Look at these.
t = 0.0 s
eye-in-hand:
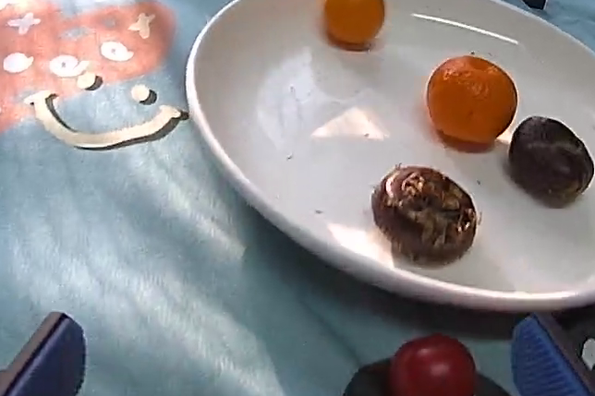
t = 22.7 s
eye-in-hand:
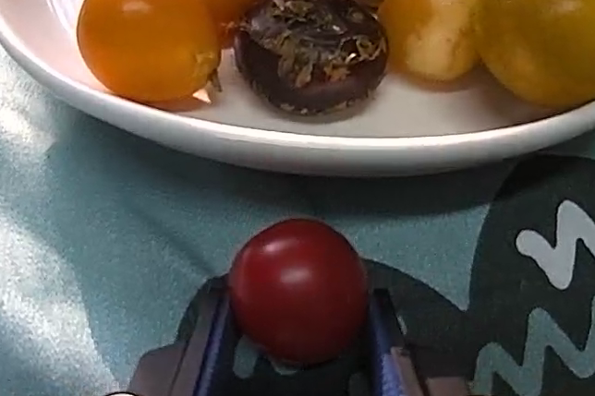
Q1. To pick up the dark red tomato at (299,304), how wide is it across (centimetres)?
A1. About 2.8 cm

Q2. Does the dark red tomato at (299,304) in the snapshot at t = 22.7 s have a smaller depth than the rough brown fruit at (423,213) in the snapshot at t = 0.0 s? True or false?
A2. True

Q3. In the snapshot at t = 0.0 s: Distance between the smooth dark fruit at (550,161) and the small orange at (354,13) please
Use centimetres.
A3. About 14.4 cm

